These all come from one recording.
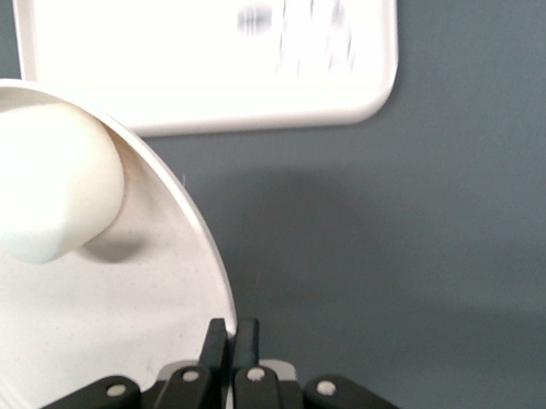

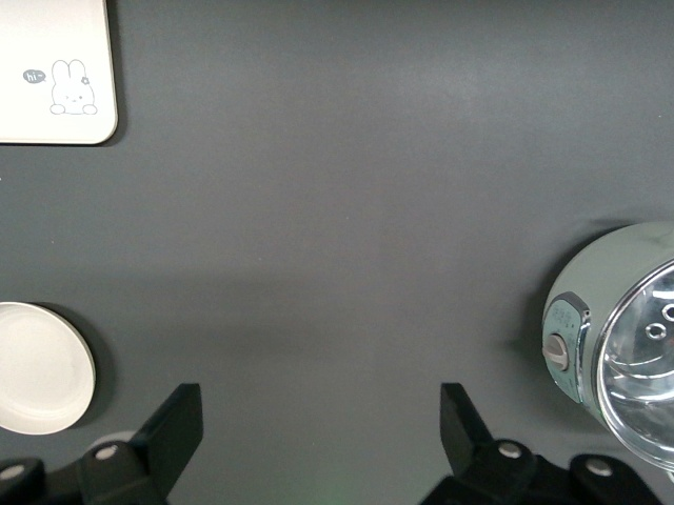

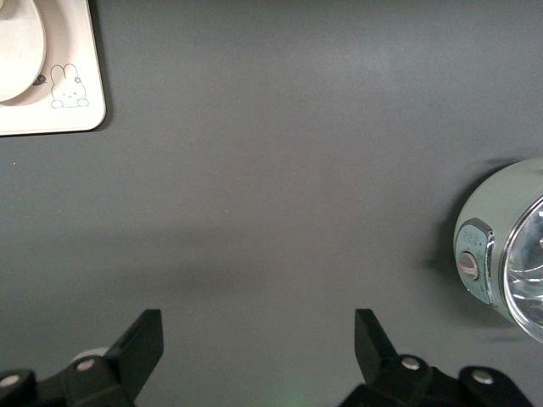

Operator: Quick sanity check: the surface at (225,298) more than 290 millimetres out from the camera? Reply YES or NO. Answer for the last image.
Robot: YES.
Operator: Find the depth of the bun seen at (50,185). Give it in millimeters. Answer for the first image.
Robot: 172
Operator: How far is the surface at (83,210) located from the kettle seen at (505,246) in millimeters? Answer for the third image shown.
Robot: 620
